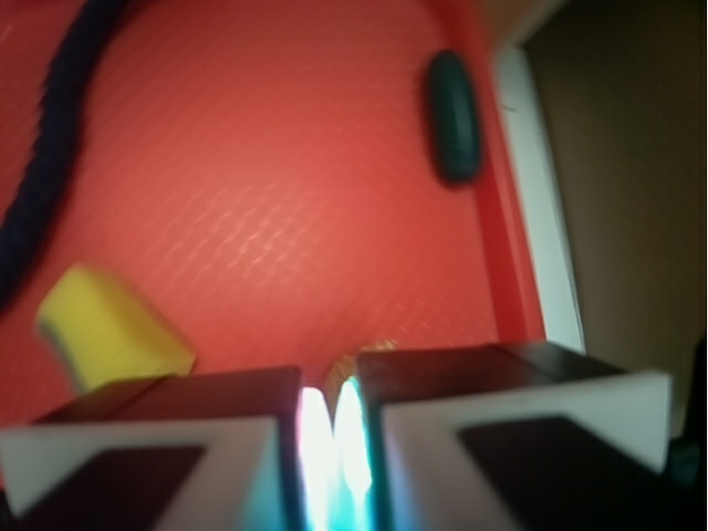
(1) Find the distance between point [346, 97] and the camera. Report lengths in metres. Answer in a sentence.
Solution: That's 0.184 meters.
(2) Depth check: which is nearer the camera, point [43, 260] or point [328, 18]? Tell me briefly.
Solution: Going with point [43, 260].
(3) Find the depth of point [300, 35]. Report lengths in metres. Tell me briefly.
Solution: 0.180 meters.
(4) So how far away from us is point [414, 86] in this picture, in metres? Tell me briefly.
Solution: 0.191 meters.
(5) Range to point [291, 314], in metres? Answer in a sentence.
Solution: It's roughly 0.170 meters from the lens.
(6) Report the depth value at point [368, 199]. Report lengths in metres. Answer in a sentence.
Solution: I'd say 0.182 meters.
